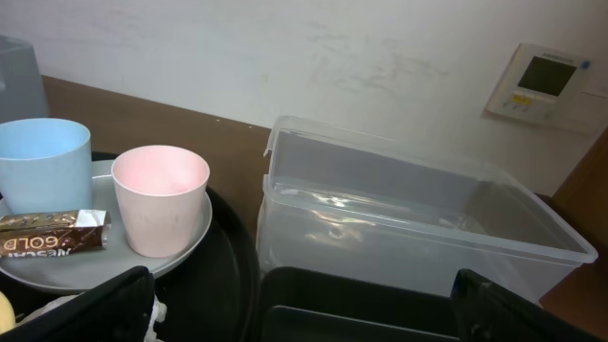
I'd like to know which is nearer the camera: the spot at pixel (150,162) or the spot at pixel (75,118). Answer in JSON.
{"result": "spot at pixel (150,162)"}
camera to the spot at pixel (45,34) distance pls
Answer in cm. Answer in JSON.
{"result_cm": 55.4}
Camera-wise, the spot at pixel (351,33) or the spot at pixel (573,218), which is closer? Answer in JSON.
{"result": "spot at pixel (351,33)"}
